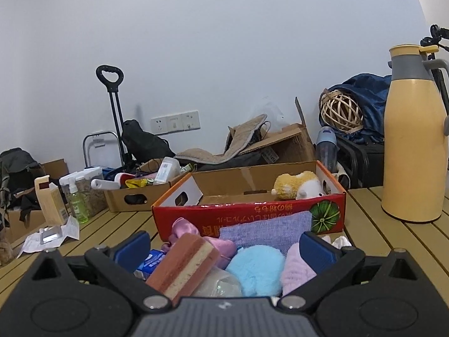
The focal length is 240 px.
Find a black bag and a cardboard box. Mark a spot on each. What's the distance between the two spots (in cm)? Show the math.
Black bag: pixel (145, 146), depth ≈ 94.0 cm
Cardboard box: pixel (121, 200), depth ≈ 58.2 cm
Gap across the image ≈ 20.2 cm
Depth gap = 94.0 - 58.2 = 35.8 cm
Straight-line distance = √(gap across the image² + depth gap²) = √(20.2² + 35.8²) = 41.1 cm
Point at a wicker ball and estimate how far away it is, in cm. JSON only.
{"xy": [339, 110], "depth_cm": 84.1}
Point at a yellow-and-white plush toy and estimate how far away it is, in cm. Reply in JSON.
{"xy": [304, 186], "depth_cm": 44.9}
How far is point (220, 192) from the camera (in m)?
0.601
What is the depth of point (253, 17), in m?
0.923
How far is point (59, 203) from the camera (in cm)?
53.9
